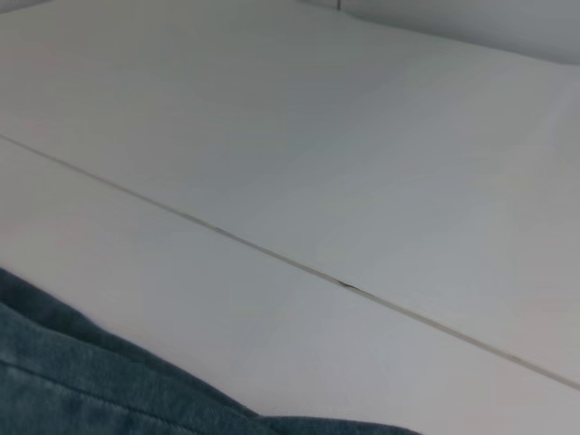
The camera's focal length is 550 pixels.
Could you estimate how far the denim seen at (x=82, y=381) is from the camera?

About 0.309 meters.

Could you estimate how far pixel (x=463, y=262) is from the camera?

About 0.414 meters.

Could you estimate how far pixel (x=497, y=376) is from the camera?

About 0.329 meters.

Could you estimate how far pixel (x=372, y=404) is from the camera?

About 0.309 meters.

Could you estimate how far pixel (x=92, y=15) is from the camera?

About 0.870 meters.

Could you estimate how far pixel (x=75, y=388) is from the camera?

About 0.307 meters.

